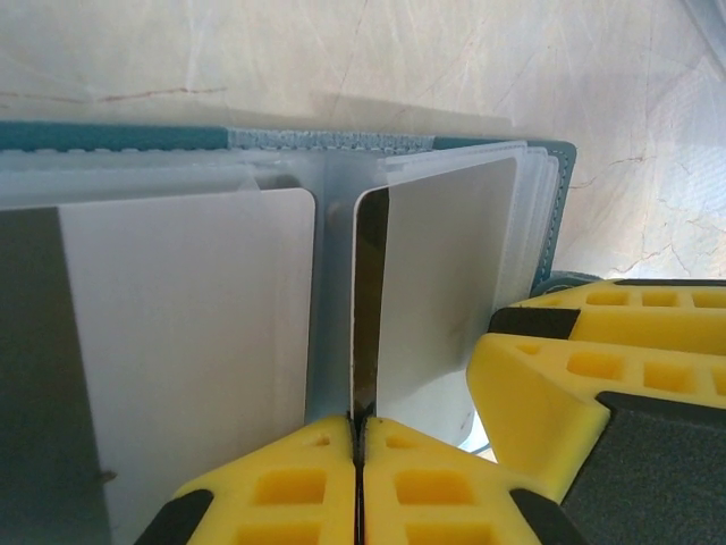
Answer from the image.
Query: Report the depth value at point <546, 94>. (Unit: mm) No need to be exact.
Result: 115mm
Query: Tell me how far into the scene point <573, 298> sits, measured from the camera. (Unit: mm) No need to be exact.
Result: 121mm
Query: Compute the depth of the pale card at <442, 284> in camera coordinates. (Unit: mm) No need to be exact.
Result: 101mm
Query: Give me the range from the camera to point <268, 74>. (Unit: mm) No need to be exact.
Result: 69mm
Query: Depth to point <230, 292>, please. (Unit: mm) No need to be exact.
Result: 67mm
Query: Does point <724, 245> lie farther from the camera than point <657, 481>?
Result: yes
